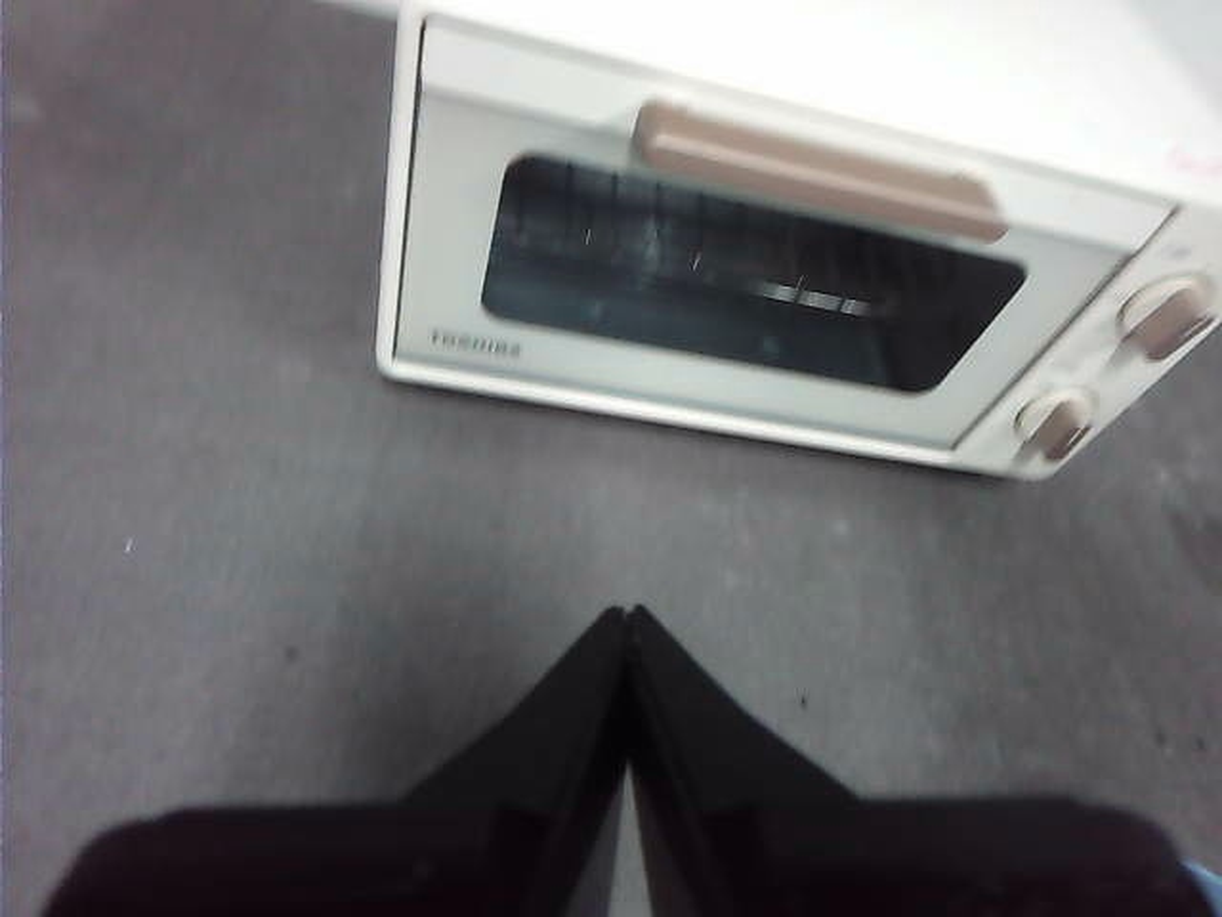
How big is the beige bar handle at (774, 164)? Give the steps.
True size ≈ 13.1 cm
Opposite edges: (634, 130), (1002, 219)
Size in pixels = √((1002 − 634)² + (219 − 130)²) = 379 px
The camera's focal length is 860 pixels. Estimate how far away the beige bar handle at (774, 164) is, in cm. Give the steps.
Distance from the camera = focal length × true size / size in pixels = 860 × 13.1 / 379 = 29.7 cm
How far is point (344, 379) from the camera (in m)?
0.428
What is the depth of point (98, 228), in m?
0.443
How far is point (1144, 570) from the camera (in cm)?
49.9
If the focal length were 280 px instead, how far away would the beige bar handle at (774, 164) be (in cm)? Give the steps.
Distance from the camera = focal length × true size / size in pixels = 280 × 13.1 / 379 = 9.7 cm
